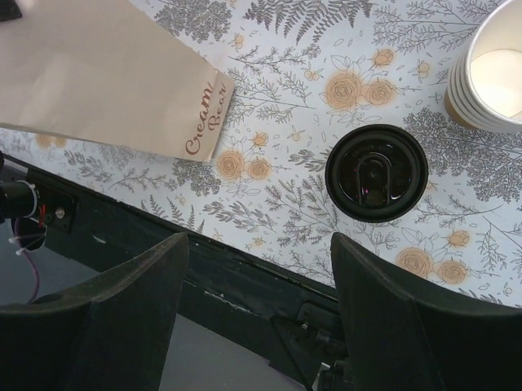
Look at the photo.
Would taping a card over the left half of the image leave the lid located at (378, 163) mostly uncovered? Yes
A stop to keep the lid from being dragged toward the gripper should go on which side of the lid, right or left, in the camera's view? Left
